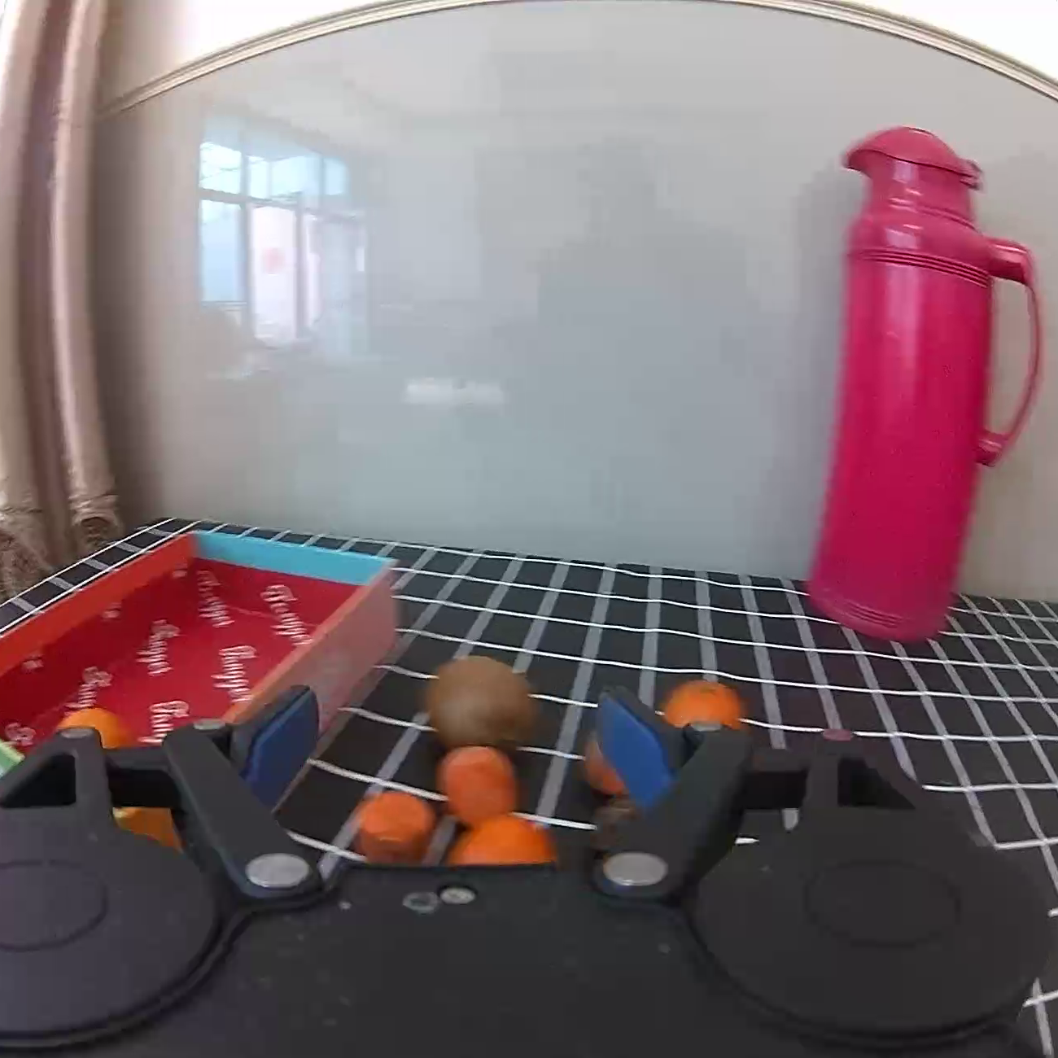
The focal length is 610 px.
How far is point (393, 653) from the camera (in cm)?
37.9
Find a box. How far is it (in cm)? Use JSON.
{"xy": [212, 622], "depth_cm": 40.4}
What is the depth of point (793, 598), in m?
0.437
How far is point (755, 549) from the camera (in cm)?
49.6
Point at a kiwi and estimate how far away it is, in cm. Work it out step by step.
Location: (479, 703)
Edge pixels: (425, 703), (534, 700)
Span in the image = sqrt((534 - 425)^2 + (703 - 700)^2) = 109 px
Real span ≈ 5.2 cm
Distance = focal length * real span / span in the image = 610 * 5.2 / 109 = 29.1 cm
